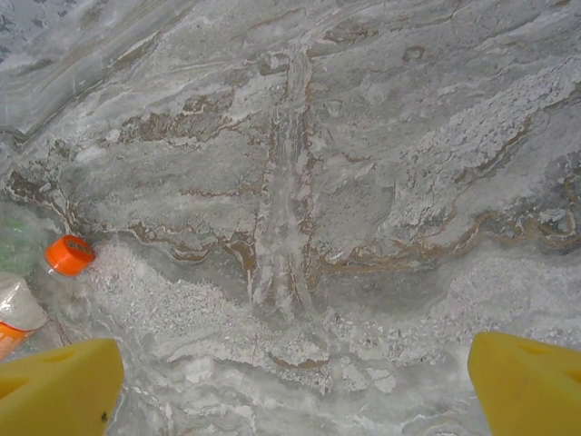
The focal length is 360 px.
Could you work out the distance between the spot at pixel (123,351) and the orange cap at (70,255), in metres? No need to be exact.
Around 0.09 m.
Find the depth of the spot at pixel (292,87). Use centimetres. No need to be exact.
About 27 cm.
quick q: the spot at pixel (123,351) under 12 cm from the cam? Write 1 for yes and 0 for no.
0
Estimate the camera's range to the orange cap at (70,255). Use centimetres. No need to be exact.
Looks like 28 cm.
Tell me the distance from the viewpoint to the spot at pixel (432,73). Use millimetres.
It's about 228 mm away.
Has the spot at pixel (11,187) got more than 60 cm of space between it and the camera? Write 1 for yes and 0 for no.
0
